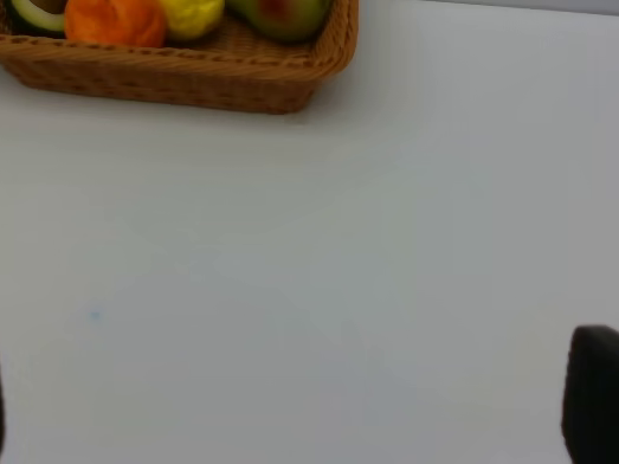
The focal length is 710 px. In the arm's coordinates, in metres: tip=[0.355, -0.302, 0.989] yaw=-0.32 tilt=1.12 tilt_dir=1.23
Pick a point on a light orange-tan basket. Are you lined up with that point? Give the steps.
Light orange-tan basket: pixel (171, 84)
Going straight down, the gripper lands: below the image
Gap right in the image: about -0.058 m
Gap up in the image: about 0.335 m
Image right, in the arm's axes = (cos(yaw), sin(yaw)) = (cos(-0.32), sin(-0.32)) = (0.949, -0.315)
Image up, in the arm's axes = (-sin(yaw), cos(yaw)) = (0.315, 0.949)
Move = gap right * image right + gap up * image up = -0.058 * (0.949, -0.315) + 0.335 * (0.315, 0.949) = (0.050, 0.336) m
Target = tip + move = (0.355, -0.302) + (0.050, 0.336) = (0.405, 0.034) m
Distance to move = sqrt(0.050^2 + 0.336^2) = 0.340 m
Lined up (within 0.02 m)? 0.340 >= 0.02, so no
